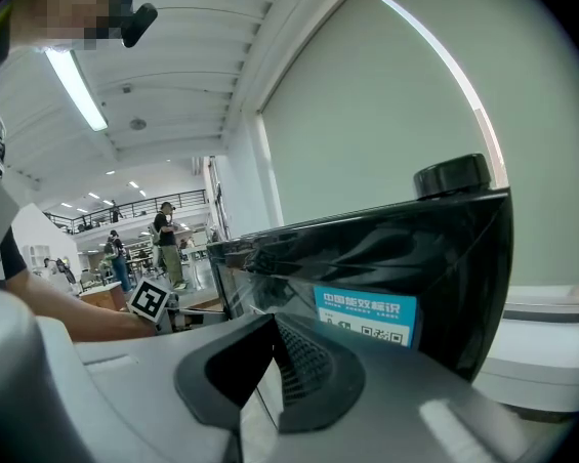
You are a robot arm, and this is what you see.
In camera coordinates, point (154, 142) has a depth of 1.86m.
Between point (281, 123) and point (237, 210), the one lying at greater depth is point (237, 210).
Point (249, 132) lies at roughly 1.69m from the camera.
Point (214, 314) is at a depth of 0.25m.
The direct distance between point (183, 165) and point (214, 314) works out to 6.35m.
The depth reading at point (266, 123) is 1.69m.
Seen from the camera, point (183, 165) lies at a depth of 4.72m.
